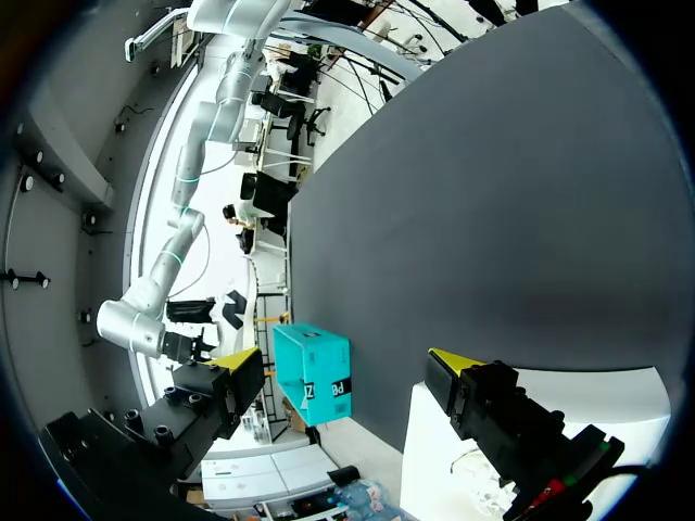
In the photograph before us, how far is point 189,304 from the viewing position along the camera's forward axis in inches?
79.83

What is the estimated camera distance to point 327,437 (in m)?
2.536

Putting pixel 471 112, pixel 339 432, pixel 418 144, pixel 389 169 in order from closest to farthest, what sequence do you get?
pixel 471 112 → pixel 418 144 → pixel 389 169 → pixel 339 432

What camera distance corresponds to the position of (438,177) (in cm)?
41.7

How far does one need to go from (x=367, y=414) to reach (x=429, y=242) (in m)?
0.532

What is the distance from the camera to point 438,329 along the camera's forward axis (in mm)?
416

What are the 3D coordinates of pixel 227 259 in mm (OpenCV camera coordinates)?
(-1764, -96, 3124)

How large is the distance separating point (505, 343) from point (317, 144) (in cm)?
335.7

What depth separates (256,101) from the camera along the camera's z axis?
254.9 centimetres

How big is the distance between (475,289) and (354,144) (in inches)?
23.72

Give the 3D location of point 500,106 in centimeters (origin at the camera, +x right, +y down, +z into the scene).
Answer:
(28.2, -29.1, 26.8)

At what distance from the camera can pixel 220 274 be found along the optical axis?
305.7 cm

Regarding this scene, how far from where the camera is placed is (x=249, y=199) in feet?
7.325

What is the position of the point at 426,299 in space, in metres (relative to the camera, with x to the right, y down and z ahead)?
(0.166, 0.067, 0.447)

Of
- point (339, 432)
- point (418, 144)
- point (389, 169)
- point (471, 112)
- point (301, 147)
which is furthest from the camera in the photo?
point (301, 147)

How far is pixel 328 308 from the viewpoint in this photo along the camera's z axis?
32.74 inches

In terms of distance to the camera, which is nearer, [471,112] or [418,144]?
[471,112]

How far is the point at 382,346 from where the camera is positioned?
22.04 inches

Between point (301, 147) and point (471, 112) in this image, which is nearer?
point (471, 112)

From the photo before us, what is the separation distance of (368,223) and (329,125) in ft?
8.969

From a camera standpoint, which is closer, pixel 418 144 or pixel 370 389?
pixel 418 144

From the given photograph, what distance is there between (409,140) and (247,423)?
402.6 cm

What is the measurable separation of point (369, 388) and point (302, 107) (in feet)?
11.669
